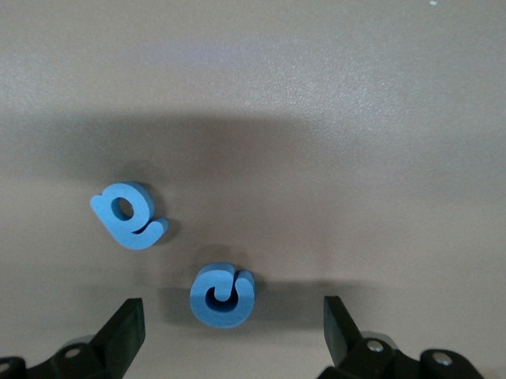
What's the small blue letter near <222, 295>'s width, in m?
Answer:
0.031 meters or so.
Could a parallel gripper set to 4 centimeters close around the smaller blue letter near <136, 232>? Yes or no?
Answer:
yes
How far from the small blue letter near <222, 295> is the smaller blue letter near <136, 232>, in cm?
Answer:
About 5.1 centimeters.
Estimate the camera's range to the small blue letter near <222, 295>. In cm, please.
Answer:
I'd say 14.7 centimeters.
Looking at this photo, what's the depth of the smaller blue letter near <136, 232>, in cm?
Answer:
I'd say 14.4 centimeters.
